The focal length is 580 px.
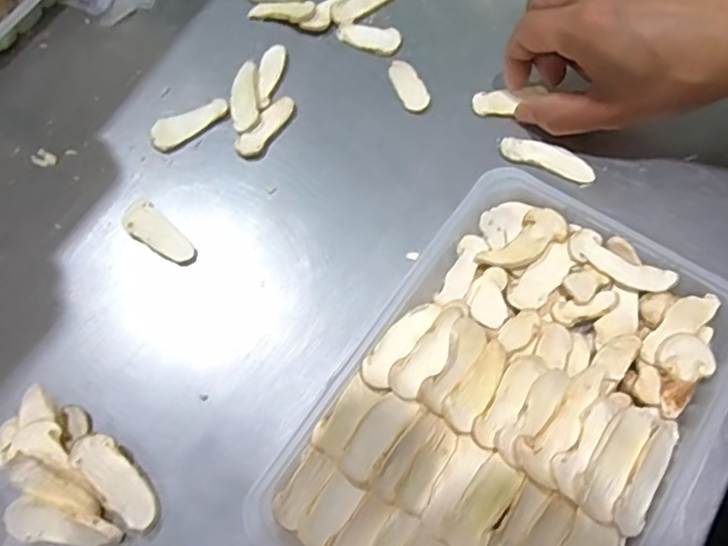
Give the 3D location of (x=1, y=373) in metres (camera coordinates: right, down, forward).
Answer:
(-0.199, 0.055, 0.328)

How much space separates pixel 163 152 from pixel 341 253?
14.0cm

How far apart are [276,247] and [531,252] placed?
0.145 meters

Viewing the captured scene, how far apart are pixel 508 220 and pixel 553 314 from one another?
0.057 meters

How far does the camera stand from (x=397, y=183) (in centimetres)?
35.2

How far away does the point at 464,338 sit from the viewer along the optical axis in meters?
0.286

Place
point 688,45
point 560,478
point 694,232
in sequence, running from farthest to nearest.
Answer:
point 694,232, point 688,45, point 560,478

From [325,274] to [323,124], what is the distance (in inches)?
4.21

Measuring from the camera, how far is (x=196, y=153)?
376 millimetres

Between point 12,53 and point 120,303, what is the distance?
228 mm

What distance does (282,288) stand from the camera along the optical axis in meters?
0.332

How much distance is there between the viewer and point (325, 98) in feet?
1.263

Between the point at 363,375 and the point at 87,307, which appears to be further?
the point at 87,307

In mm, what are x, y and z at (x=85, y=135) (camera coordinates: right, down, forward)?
(-184, -91, 392)

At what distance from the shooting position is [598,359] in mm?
285

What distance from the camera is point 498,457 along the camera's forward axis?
266 millimetres

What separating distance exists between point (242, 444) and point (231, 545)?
1.86 inches

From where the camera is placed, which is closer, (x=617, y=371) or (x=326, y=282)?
(x=617, y=371)

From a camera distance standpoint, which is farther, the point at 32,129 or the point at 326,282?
the point at 32,129

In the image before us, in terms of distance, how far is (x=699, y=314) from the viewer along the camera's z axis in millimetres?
289

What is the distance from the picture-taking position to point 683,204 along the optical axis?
335 mm

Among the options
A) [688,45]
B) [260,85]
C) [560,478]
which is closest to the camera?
[560,478]

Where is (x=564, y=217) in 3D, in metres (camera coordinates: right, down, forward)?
(0.111, -0.031, 0.316)
